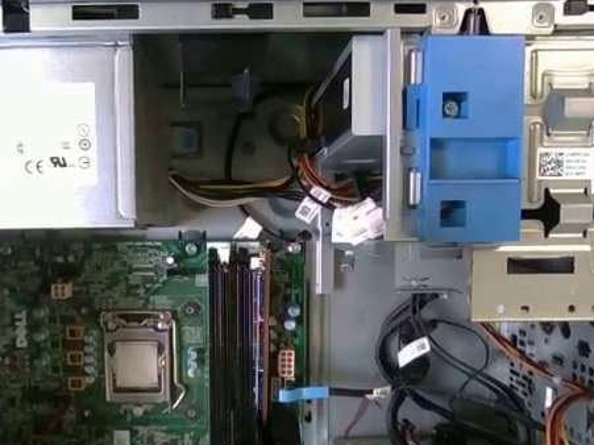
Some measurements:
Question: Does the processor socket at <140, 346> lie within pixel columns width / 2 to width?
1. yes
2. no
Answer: 2

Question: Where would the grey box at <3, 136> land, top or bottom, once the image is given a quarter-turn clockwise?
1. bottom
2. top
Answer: 2

